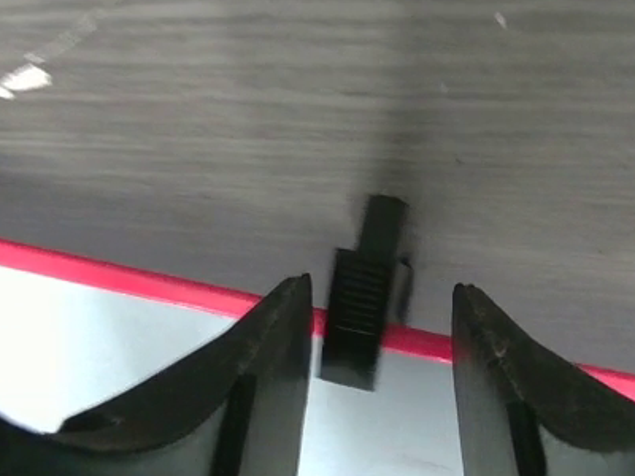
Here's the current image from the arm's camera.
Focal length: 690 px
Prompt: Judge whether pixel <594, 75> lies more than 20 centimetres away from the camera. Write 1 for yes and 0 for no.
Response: 0

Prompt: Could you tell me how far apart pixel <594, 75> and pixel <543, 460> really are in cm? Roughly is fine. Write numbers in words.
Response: eight centimetres

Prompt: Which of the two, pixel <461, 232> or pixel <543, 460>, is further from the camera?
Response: pixel <461, 232>

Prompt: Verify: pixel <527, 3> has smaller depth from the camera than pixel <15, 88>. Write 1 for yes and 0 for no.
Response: 1

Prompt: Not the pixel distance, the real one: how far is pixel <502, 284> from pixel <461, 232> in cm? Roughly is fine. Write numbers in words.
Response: two centimetres

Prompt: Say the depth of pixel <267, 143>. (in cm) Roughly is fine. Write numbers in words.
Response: fifteen centimetres

